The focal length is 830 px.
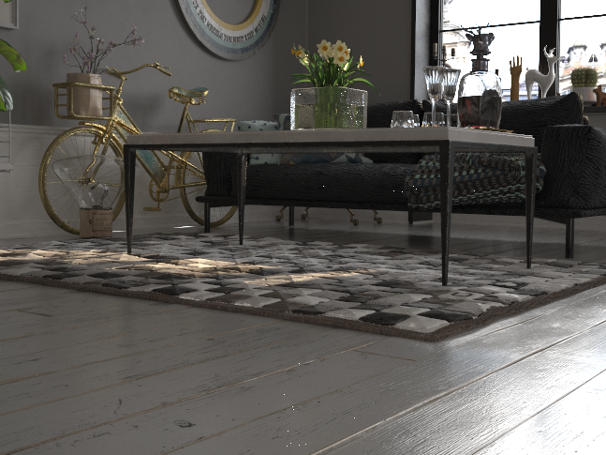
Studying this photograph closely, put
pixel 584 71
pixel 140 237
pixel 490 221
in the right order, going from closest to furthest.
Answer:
pixel 140 237
pixel 584 71
pixel 490 221

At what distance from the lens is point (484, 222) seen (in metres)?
5.89

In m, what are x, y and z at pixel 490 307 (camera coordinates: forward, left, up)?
(2.12, -0.48, -0.20)

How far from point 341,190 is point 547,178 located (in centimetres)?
105

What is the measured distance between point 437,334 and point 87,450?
3.09ft

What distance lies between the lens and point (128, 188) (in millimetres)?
3353

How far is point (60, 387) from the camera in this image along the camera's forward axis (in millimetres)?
1397

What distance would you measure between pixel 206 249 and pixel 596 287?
167 centimetres

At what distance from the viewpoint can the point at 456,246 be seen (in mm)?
4155

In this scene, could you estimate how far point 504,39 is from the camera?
37.7 m

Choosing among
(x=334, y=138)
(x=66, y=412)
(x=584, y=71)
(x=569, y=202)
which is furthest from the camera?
(x=584, y=71)

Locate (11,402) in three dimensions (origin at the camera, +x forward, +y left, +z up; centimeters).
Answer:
(130, 45, -27)

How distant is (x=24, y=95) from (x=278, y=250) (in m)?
1.76

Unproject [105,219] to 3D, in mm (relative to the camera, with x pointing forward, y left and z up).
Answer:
(4283, 1017, 44)

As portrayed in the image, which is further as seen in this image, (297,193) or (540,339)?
(297,193)

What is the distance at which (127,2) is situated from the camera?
16.3ft

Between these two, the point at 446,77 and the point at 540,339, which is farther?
the point at 446,77

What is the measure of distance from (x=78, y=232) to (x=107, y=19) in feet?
4.24

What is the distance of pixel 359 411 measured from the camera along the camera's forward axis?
49.9 inches

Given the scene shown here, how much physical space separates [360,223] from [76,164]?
92.6 inches

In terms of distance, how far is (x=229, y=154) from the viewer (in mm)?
4794

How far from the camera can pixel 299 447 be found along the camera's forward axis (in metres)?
1.10

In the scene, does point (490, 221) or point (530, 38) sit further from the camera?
point (530, 38)
